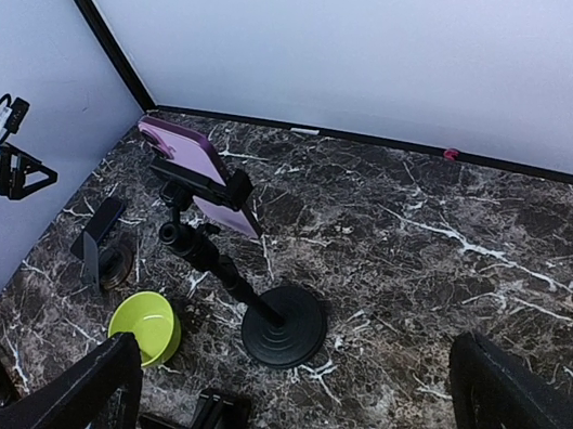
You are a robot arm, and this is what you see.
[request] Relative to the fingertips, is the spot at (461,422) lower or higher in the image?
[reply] lower
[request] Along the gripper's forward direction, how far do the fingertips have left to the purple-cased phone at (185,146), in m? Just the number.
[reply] 0.164
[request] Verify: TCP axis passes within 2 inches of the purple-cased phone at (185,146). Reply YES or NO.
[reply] NO
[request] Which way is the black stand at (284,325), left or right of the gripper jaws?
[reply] left
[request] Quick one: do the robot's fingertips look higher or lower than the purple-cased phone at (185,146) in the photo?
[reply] lower
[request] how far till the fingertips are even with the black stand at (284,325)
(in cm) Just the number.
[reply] 24.7
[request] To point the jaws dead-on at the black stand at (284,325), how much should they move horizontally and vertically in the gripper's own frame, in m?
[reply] left by 0.014; down by 0.274
